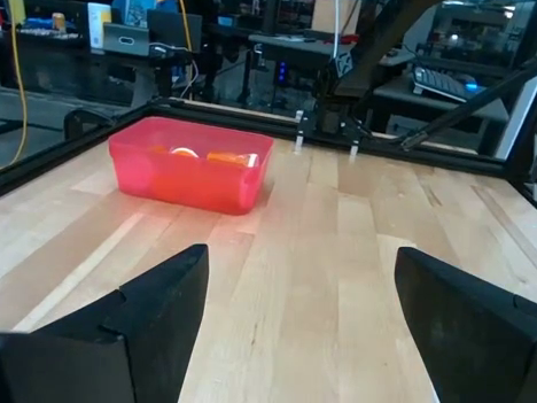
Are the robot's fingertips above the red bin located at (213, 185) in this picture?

No.

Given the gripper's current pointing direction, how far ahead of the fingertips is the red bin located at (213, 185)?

About 30.6 centimeters.

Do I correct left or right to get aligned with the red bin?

Left.

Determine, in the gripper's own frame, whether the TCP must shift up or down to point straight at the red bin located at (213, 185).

Down.

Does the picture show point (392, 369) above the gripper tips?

No.

